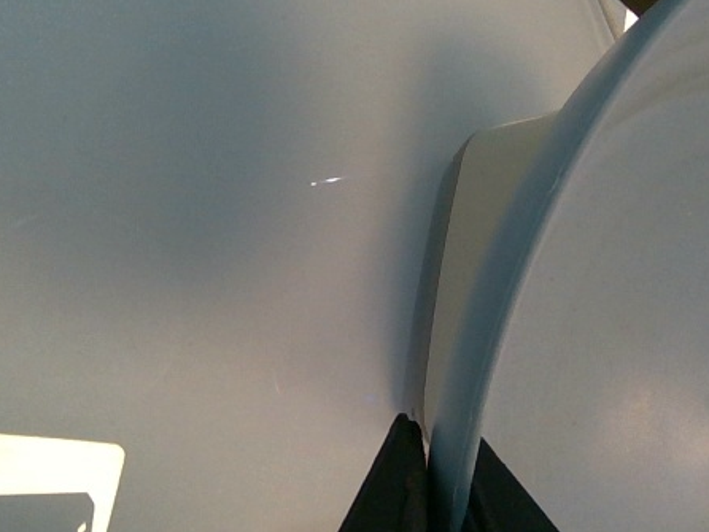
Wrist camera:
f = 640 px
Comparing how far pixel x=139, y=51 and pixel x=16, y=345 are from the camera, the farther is pixel x=139, y=51.
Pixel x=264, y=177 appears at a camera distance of 0.39m.
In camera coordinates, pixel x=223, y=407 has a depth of 0.37m.
